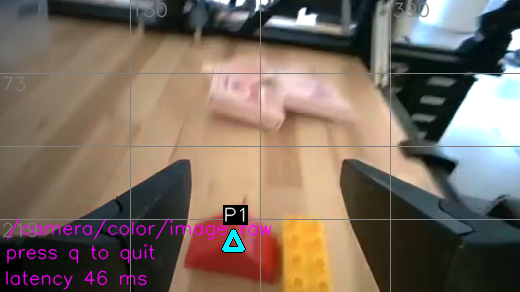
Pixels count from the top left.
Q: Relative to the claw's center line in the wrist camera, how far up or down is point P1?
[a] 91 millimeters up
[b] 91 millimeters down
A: [b]
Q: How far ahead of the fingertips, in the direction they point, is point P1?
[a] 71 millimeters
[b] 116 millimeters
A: [a]
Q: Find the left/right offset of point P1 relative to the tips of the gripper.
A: 17 millimeters left
